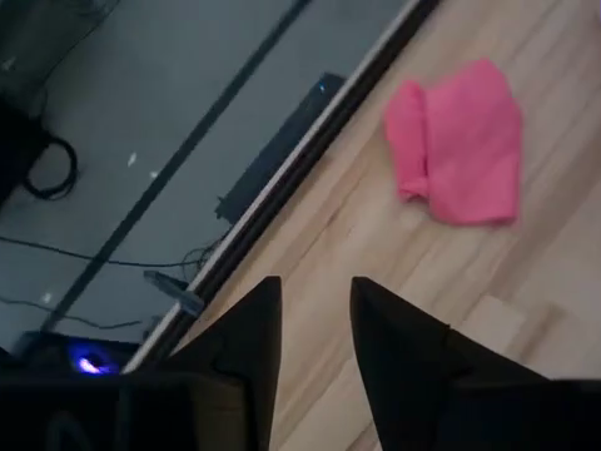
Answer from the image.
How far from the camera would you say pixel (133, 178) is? It's about 1.78 m away.
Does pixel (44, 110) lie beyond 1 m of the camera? yes
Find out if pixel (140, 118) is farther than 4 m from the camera no
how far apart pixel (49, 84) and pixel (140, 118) Around 0.78 m, point to point.
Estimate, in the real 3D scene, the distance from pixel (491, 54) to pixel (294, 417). Just about 0.48 m.
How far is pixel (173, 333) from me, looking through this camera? 0.50 m.
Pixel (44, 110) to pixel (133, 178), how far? 0.86 m or so.
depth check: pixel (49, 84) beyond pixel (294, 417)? yes
